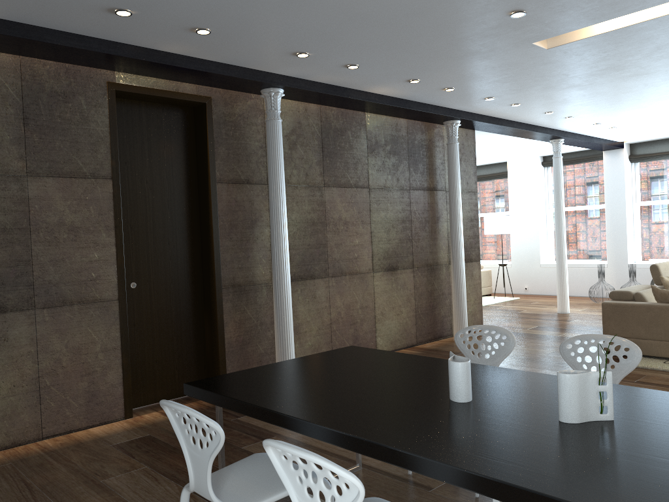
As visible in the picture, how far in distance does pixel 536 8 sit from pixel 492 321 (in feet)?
19.1

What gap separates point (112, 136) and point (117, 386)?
6.80 ft

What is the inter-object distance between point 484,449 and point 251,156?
14.4 ft

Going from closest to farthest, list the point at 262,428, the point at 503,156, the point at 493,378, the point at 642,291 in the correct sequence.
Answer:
the point at 493,378 < the point at 262,428 < the point at 642,291 < the point at 503,156

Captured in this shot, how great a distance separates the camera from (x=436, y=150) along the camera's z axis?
7.79m

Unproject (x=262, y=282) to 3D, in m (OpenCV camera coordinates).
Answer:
(-0.72, 0.31, 5.81)

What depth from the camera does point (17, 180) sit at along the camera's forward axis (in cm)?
432

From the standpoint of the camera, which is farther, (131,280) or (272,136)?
(272,136)

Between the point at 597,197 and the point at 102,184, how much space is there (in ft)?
33.5

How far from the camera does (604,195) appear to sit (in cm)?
1141

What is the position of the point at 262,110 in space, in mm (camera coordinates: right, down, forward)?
(-728, -1414, 5846)

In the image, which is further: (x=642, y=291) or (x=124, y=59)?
(x=642, y=291)

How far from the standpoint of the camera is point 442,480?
1.75m

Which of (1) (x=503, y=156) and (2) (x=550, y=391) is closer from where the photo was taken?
(2) (x=550, y=391)

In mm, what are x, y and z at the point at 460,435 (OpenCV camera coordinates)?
(433, 630, 1985)

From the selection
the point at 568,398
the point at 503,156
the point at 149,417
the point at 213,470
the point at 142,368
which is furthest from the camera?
the point at 503,156

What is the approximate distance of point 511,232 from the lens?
11771mm

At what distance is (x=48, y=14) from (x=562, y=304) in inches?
334

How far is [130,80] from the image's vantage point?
4.92m

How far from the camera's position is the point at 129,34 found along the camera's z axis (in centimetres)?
427

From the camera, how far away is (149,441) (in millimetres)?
4259

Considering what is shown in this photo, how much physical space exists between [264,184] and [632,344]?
150 inches

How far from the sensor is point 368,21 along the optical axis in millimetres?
4228
